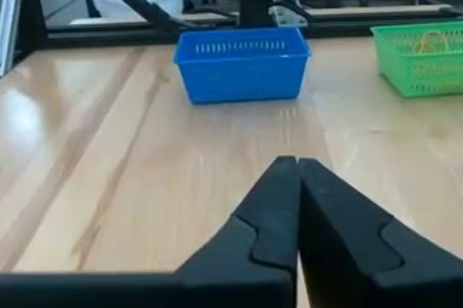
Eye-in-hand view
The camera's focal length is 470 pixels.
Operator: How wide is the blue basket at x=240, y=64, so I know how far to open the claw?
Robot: 5.5 in wide.
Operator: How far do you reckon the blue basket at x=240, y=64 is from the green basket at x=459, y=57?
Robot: Just about 9.4 in.
